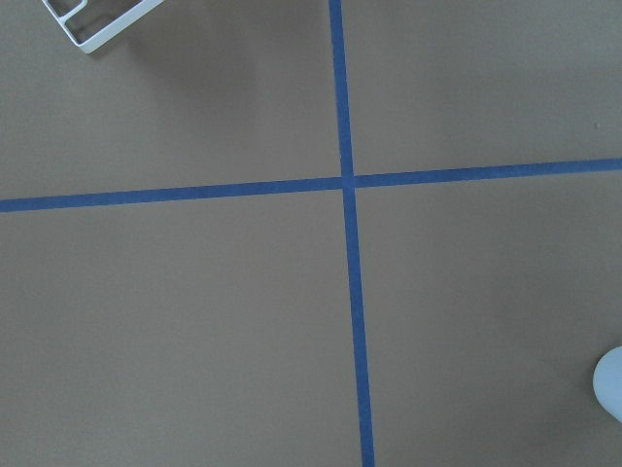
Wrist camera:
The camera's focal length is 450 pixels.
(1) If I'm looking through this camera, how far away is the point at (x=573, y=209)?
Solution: 0.364 meters
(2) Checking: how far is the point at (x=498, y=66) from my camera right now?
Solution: 0.368 meters
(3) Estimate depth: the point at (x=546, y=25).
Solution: 0.369 meters
